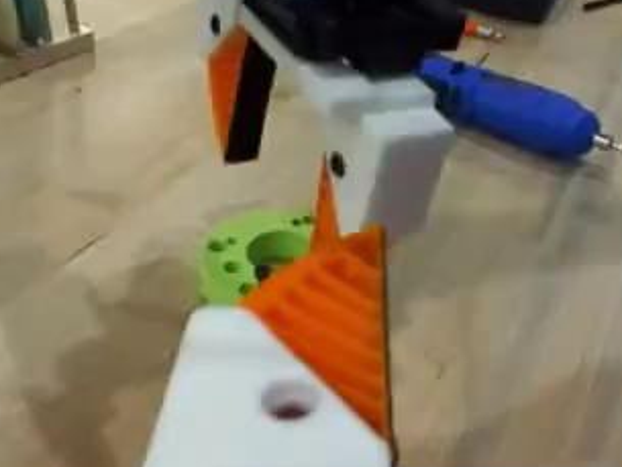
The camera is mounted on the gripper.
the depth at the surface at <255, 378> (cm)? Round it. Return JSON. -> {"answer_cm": 14}
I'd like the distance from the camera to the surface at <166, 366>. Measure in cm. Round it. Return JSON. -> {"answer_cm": 37}
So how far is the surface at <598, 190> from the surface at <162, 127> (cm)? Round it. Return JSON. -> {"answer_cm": 32}
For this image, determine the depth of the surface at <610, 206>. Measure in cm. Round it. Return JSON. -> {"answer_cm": 50}
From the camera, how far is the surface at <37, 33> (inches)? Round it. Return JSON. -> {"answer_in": 23}
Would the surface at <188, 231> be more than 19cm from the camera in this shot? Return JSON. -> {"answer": true}
